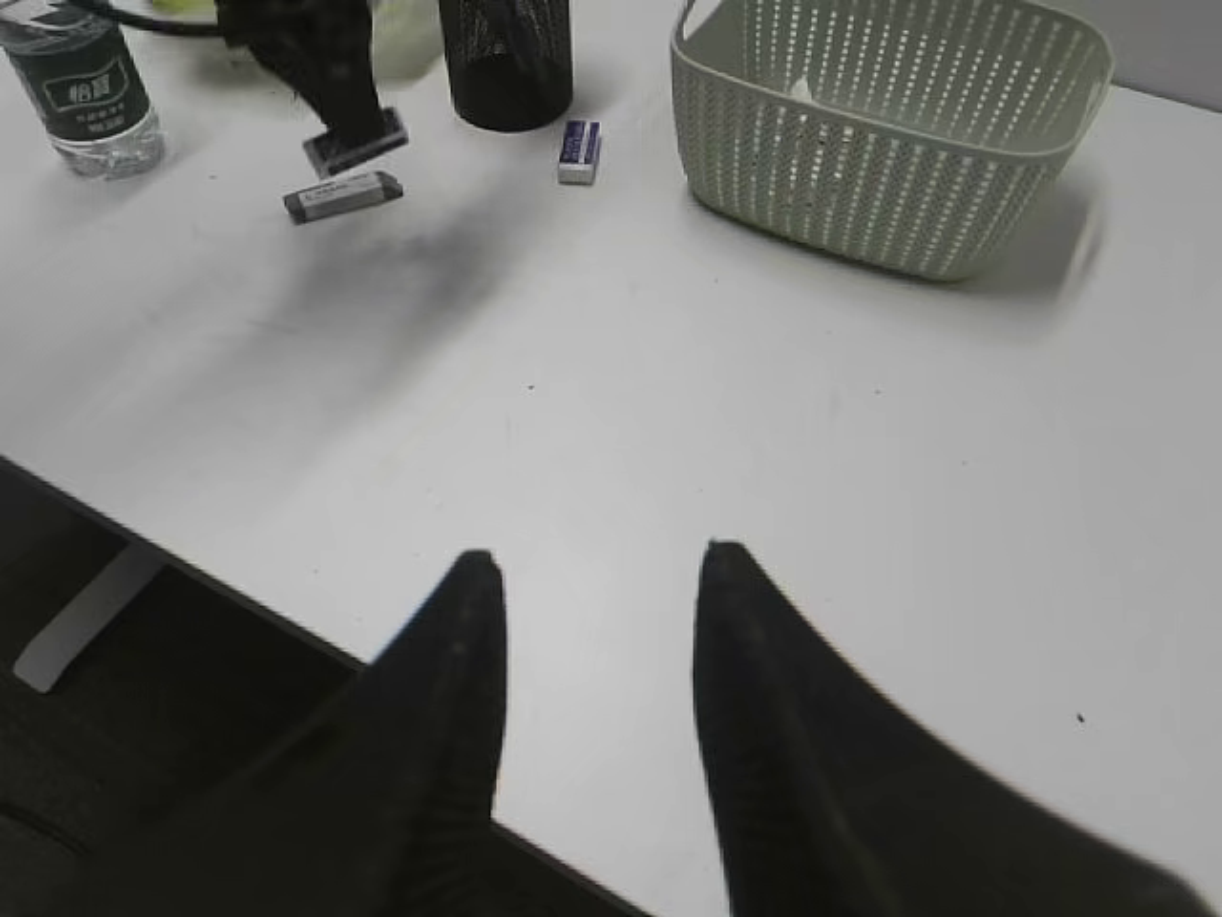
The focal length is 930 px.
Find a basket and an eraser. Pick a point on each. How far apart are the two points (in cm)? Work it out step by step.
Basket: at (875, 132), depth: about 41.9 cm
Eraser: at (583, 134), depth: about 55.0 cm
Offset across the image: about 14.0 cm
Depth offset = 55.0 - 41.9 = 13.1 cm
Straight-line distance = sqrt(offset across the image^2 + depth offset^2) = sqrt(14.0^2 + 13.1^2) = 19.2 cm
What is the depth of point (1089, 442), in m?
0.42
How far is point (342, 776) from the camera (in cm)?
7.1
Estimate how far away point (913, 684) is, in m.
0.35
